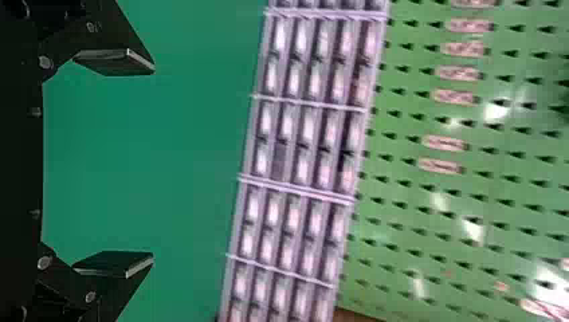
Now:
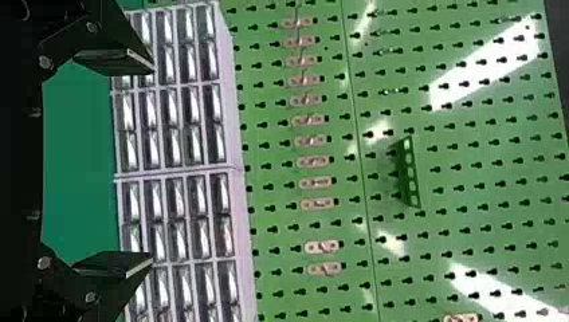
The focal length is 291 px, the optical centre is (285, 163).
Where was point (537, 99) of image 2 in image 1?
out of view
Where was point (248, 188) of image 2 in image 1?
[381, 66]
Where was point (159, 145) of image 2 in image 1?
out of view
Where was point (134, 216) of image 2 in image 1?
[277, 50]
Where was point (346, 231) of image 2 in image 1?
[477, 135]
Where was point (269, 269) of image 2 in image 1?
[379, 151]
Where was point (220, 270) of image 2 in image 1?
[345, 119]
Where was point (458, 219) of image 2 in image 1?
out of view
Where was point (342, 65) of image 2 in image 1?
out of view
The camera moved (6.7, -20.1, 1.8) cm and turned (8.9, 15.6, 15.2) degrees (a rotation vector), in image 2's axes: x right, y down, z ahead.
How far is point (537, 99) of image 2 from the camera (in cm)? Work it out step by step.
In image 1: out of view, so can't triangulate
Estimated depth ≈ 69.3 cm
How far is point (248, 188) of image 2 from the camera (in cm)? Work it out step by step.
In image 1: (381, 66)
Lens distortion: small
Without the rotation = (381, 66) rotated by (-8.9, -15.6, -15.2) degrees = (277, 107)
Shift in y = 107 − 188 = -81 px
Pixels from centre = 107 − 163 = -56 px
Depth = (focal length × move down − pixels from centre × move ahead) ÷ shift = (291 × (-20.1) − (-56) × 1.8) ÷ (-81) = (-5849.1 − (-100.8)) ÷ (-81) = -5748.3 ÷ (-81) = 71.0 cm
